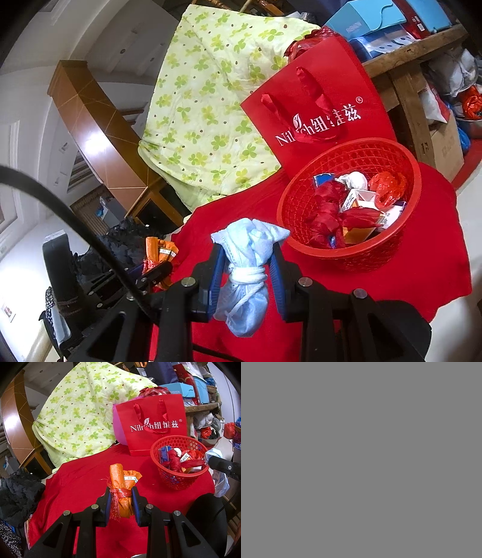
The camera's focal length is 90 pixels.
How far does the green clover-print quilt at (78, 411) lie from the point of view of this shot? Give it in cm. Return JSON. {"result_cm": 89.3}
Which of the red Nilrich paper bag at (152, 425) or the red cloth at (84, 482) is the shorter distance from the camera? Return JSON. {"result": "red Nilrich paper bag"}
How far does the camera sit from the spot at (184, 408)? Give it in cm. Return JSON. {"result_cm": 29.1}
